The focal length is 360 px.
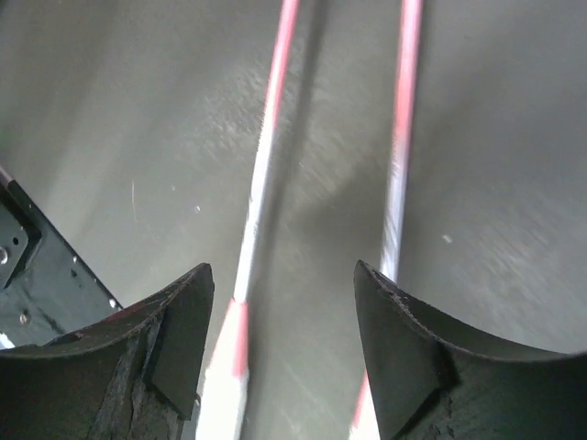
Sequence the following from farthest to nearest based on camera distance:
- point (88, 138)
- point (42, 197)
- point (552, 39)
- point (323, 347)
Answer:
point (42, 197) > point (88, 138) > point (323, 347) > point (552, 39)

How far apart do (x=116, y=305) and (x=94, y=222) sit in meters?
0.06

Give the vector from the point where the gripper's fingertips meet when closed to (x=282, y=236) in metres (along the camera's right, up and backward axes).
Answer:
(-0.003, 0.012, -0.054)

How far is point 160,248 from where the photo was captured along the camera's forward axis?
0.23 metres

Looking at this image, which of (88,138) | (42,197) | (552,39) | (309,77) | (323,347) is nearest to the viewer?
(552,39)

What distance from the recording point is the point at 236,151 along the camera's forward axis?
0.20 meters

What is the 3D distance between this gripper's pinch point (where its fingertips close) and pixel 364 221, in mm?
58

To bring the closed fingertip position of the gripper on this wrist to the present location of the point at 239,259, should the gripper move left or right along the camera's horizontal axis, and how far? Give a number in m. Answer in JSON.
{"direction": "left", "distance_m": 0.028}

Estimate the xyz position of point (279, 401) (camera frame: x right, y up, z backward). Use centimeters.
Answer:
(-0.9, -11.1, -22.3)

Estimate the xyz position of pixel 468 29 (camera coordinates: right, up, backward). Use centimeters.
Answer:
(7.7, 8.5, -15.6)

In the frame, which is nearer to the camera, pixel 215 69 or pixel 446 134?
pixel 446 134

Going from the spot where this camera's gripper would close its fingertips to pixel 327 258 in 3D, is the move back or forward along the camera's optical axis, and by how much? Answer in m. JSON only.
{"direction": "forward", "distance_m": 0.047}

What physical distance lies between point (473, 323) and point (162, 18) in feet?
0.78

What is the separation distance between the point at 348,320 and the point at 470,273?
0.219 ft

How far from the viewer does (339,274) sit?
195 millimetres

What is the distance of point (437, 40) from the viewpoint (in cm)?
16.0

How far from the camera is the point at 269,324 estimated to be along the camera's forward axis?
0.21 meters

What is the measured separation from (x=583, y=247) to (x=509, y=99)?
7.2 cm

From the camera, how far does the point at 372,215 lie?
0.602 feet

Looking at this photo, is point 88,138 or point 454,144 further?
point 88,138

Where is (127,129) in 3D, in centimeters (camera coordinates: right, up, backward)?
(-10.6, 6.0, -22.8)

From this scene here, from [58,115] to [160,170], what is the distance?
0.09 m

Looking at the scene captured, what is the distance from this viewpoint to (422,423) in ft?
0.26

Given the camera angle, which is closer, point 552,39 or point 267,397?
point 552,39

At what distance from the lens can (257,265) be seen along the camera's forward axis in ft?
0.69

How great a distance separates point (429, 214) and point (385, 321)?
3.37 inches

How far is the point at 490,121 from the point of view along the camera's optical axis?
0.16 m
